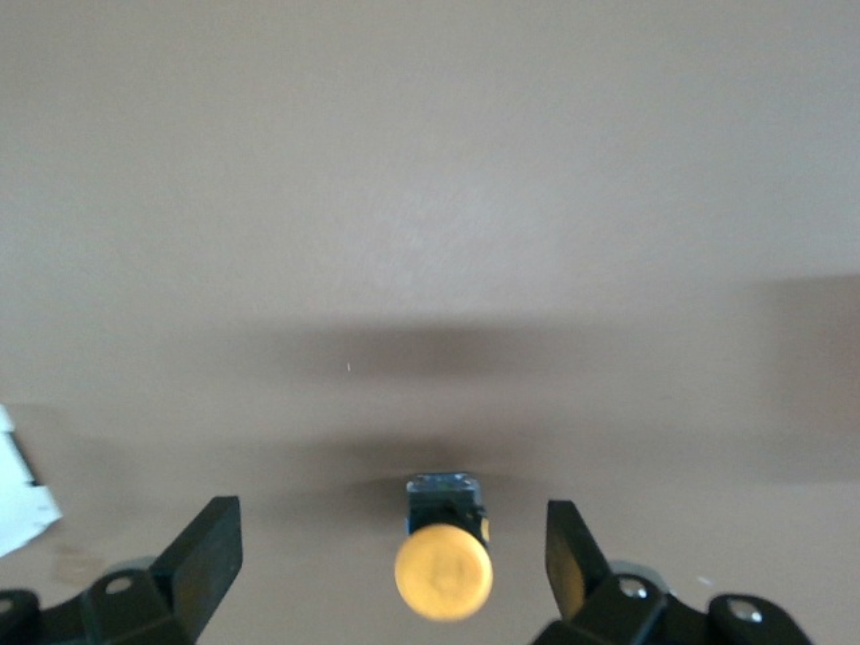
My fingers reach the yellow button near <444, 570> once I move 1.5 cm right, 4.4 cm down and 4.0 cm forward.
